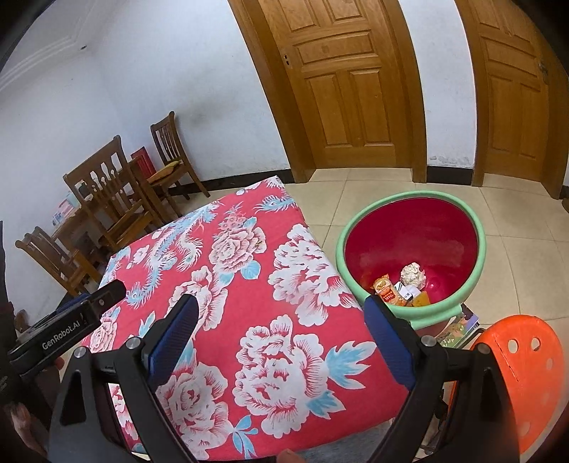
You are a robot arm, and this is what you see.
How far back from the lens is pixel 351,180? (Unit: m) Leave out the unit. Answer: 1.480
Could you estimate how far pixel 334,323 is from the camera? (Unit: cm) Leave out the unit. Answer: 22.5
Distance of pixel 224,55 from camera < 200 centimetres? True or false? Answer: true
